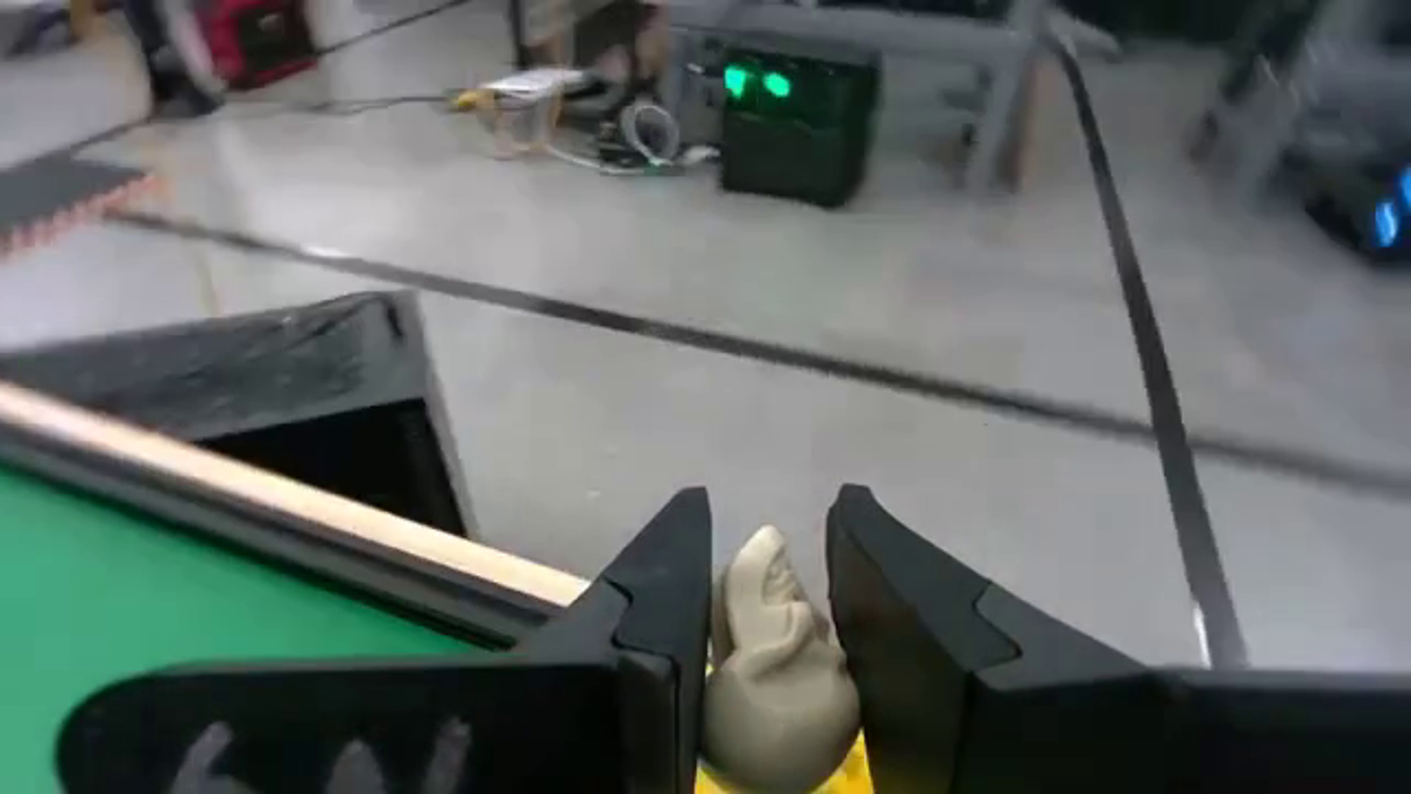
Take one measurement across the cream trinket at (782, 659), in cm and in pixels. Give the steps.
Physical size ≈ 1.7 cm
Edges: (717, 659), (845, 659)
Size in pixels = 845 − 717 = 128 px
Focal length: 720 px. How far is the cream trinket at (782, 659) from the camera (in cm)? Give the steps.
Depth = focal length × physical size / size in pixels = 720 × 1.7 / 128 = 9.6 cm
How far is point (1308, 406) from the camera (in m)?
2.13
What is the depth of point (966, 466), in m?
1.78
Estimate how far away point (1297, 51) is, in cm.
285.2
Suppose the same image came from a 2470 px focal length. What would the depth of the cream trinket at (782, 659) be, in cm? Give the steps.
Depth = focal length × physical size / size in pixels = 2470 × 1.7 / 128 = 32.8 cm
